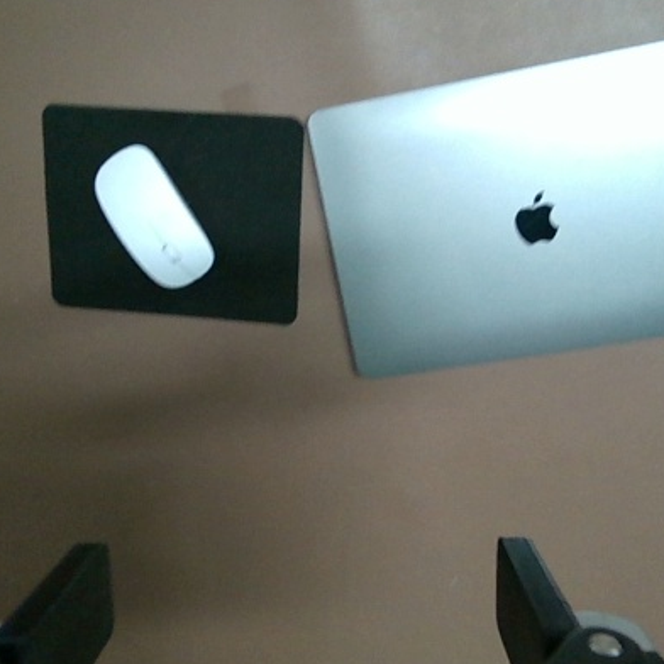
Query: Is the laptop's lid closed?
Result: Yes, it is closed.
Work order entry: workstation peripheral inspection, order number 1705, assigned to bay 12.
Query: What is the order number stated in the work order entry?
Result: Order number 1705
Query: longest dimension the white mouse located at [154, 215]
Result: 0.112m
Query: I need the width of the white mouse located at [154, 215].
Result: 0.056m
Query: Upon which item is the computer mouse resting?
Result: The computer mouse is resting on the black mouse pad.
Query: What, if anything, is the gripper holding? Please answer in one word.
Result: Nothing
